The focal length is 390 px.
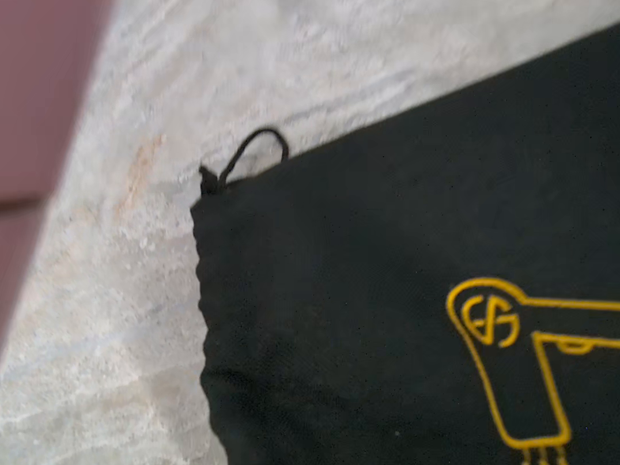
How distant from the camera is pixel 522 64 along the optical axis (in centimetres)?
16.9

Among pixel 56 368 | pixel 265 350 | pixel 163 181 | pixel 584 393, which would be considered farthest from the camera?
pixel 163 181

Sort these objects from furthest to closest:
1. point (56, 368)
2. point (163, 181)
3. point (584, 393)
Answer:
point (163, 181)
point (56, 368)
point (584, 393)

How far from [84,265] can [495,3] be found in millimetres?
227

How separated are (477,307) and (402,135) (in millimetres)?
74

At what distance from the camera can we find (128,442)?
0.482 ft

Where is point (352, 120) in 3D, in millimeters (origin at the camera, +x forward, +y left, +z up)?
(188, -18, 47)

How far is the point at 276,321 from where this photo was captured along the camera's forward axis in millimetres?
146

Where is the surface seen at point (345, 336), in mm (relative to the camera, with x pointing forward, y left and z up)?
(137, -12, -35)

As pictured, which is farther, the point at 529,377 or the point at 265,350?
the point at 265,350

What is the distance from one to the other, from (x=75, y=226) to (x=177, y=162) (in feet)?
0.23

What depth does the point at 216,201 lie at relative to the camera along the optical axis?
185 millimetres

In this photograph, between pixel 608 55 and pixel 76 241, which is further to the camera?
pixel 76 241

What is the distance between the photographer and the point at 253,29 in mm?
237

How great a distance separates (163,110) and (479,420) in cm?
21.7

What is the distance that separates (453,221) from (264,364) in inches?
3.34

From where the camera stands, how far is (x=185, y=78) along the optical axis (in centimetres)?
23.9

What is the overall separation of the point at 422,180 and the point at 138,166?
0.16m

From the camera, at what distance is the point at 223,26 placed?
247 millimetres

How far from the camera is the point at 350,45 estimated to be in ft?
0.67

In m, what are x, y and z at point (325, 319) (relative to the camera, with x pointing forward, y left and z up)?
(0.142, -0.005, -0.030)

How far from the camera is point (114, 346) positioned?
17.0cm

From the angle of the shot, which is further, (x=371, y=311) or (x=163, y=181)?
(x=163, y=181)
